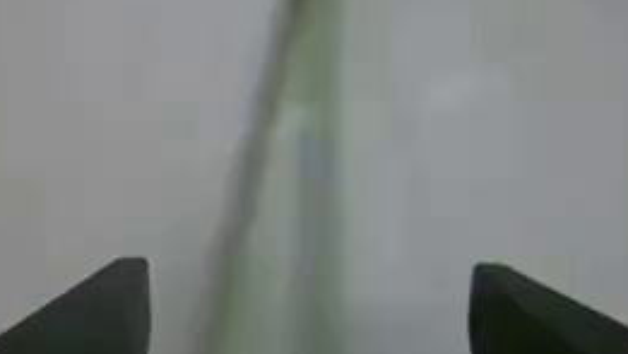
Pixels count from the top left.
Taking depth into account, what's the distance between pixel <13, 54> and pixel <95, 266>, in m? About 0.068 meters
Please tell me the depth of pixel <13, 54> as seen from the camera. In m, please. About 0.225 meters
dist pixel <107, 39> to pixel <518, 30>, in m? About 0.128 meters
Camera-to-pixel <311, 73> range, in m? About 0.238 meters
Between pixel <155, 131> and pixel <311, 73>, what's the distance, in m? About 0.051 meters
